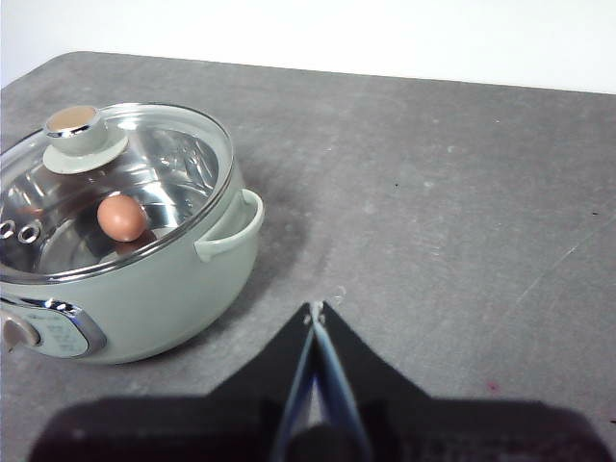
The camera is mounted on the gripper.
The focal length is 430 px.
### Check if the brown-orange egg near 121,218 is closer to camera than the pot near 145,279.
Nope.

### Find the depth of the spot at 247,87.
Roughly 76.7 cm.

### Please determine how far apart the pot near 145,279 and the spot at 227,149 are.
Around 14.0 cm.

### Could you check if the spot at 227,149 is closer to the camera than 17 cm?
Nope.

